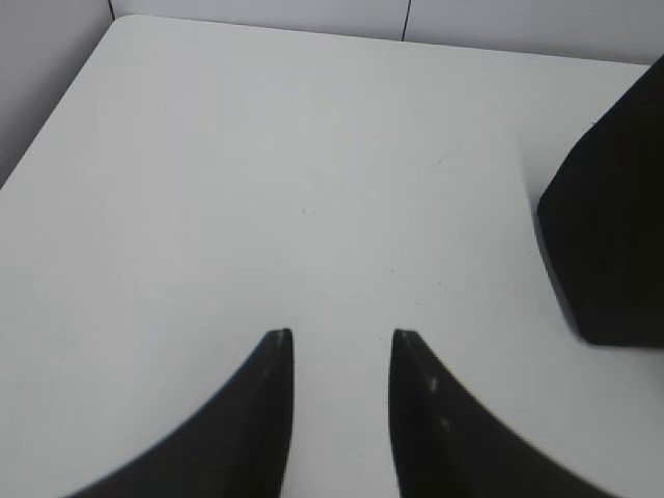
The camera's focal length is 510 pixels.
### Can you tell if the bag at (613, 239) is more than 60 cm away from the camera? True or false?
False

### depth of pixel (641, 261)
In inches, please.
13.0 in

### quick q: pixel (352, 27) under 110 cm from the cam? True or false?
True

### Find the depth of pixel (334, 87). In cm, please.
58.1 cm

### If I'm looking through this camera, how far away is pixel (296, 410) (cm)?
32.1 cm

